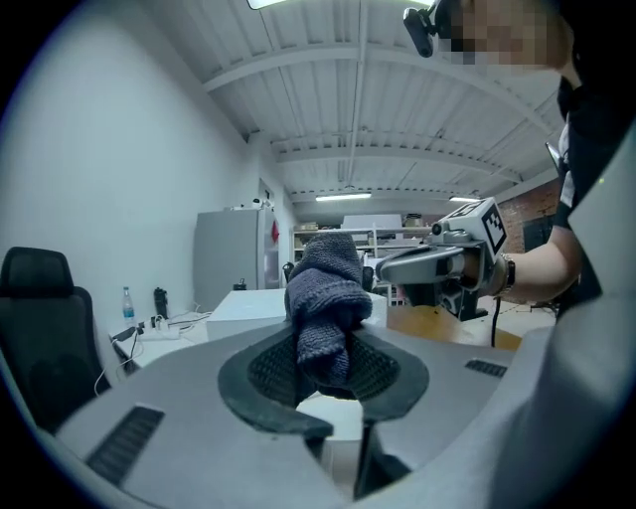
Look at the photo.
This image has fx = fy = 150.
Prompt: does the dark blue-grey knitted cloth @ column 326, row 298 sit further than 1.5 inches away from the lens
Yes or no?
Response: yes

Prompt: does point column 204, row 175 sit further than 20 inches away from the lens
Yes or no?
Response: yes

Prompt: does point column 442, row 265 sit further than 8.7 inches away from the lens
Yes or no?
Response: no

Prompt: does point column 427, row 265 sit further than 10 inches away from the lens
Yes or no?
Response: no

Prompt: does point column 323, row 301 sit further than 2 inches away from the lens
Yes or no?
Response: yes

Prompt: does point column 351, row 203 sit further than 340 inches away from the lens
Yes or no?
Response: no

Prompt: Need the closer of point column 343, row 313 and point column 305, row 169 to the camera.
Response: point column 343, row 313

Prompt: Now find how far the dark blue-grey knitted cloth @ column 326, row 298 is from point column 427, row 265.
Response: ~5.1 inches

